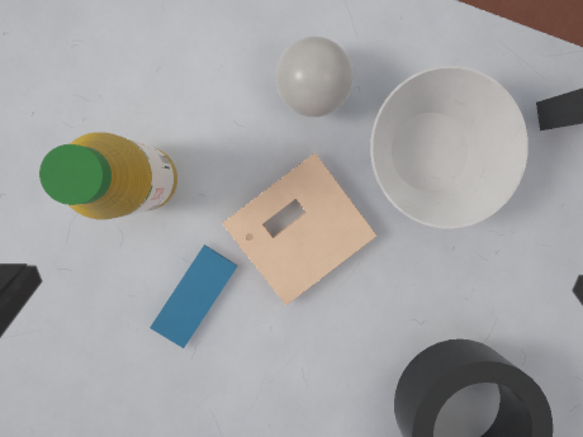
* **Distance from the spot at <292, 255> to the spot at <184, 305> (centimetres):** 9.3 cm
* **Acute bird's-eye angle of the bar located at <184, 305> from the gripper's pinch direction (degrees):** 58°
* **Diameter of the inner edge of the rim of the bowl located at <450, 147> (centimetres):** 11.3 cm
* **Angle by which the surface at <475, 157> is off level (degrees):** 59°
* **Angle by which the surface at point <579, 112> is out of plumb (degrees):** 0°
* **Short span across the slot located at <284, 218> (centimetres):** 1.4 cm
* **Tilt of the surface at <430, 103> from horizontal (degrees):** 59°
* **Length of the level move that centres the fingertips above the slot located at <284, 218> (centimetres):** 1.0 cm
